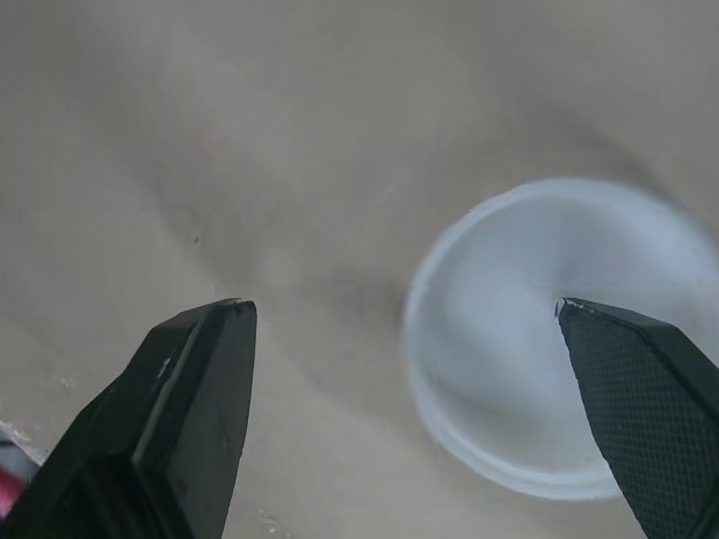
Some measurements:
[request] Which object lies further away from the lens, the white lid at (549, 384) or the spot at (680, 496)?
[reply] The white lid at (549, 384)
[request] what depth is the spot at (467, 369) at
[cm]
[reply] 10.4 centimetres
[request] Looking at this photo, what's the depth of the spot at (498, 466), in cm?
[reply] 10.2 centimetres
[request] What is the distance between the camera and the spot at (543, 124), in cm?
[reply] 10.0 centimetres
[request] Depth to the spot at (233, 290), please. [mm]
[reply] 115 millimetres
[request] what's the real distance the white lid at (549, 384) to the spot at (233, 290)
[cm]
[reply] 7.8 centimetres
